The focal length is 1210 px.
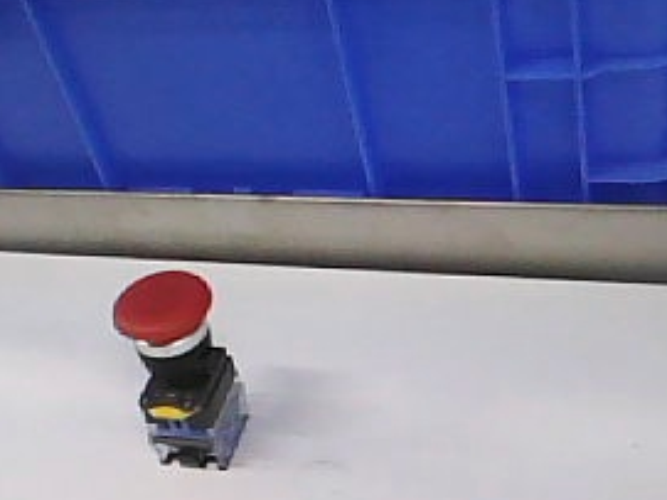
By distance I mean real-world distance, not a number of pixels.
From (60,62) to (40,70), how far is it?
13 millimetres

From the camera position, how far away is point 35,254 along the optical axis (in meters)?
0.623

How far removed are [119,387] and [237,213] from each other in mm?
103

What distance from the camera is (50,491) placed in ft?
1.585

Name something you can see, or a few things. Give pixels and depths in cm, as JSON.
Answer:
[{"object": "button", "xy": [173, 368], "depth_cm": 45.1}]

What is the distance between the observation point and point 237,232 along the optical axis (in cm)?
58.3

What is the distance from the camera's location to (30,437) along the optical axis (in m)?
0.511

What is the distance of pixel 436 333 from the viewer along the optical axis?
523mm

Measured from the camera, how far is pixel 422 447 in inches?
18.57

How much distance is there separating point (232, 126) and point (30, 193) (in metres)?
0.123

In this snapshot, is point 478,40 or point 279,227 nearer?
point 478,40

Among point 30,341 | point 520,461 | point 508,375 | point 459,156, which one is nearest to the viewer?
point 520,461

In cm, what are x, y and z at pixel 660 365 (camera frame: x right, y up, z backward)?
(12.7, -4.6, -48.7)

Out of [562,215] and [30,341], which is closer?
[562,215]

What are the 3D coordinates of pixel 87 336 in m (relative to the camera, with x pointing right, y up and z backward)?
(-0.116, -0.040, -0.561)

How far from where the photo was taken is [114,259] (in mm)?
606

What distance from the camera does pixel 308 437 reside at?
0.485 m

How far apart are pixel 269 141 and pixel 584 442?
0.639ft
